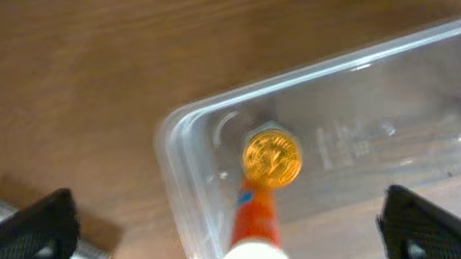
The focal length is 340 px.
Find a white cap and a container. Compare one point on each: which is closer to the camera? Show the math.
White cap: at (254, 256), depth: about 14.7 cm
Container: at (392, 111), depth: about 28.2 cm
Depths: 14.7 < 28.2
Closer: white cap
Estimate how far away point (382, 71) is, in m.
0.283
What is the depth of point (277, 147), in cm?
23.3
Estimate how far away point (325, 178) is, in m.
0.284
